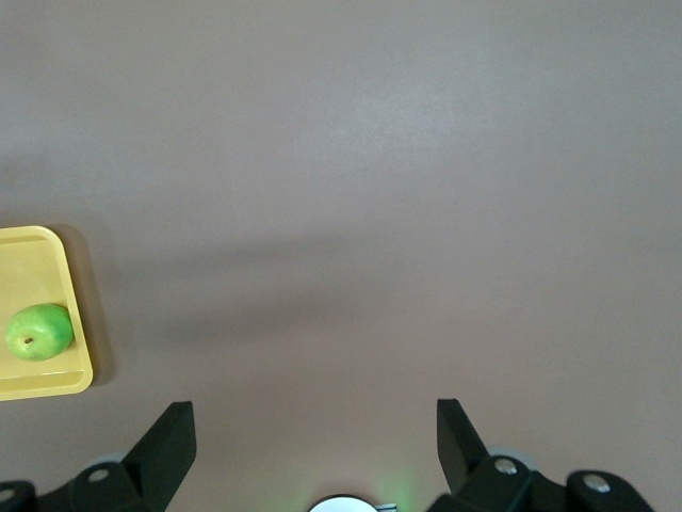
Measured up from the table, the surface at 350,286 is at 0.0 inches.
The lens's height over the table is 23.9 inches.
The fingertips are 18.1 inches off the table.
